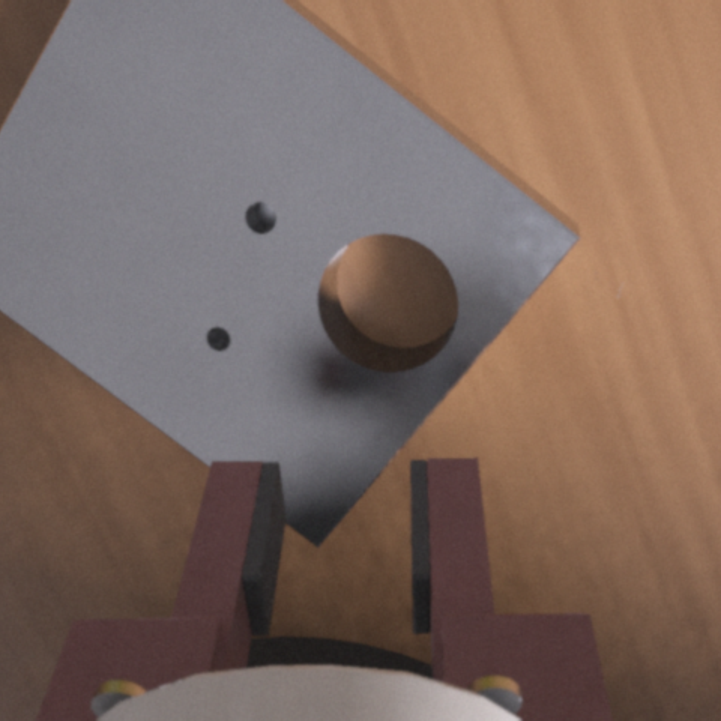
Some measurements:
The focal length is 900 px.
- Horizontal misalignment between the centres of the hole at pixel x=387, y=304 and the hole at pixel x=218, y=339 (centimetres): 3.1
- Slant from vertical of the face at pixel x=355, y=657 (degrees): 3
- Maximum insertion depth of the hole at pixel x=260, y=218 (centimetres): 0.8
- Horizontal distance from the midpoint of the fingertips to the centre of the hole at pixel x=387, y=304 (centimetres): 2.2
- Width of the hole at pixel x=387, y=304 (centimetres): 2.4
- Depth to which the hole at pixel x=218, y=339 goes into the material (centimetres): 0.5
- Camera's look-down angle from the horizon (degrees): 69
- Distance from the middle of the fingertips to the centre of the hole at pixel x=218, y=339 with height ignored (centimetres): 3.2
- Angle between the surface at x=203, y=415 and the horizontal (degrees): 0
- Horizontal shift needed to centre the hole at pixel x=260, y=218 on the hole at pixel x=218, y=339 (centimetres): 2.3
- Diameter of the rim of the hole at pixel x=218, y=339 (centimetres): 0.5
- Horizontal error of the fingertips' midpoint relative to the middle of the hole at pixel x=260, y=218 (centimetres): 4.1
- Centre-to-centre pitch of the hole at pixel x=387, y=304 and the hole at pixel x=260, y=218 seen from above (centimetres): 2.6
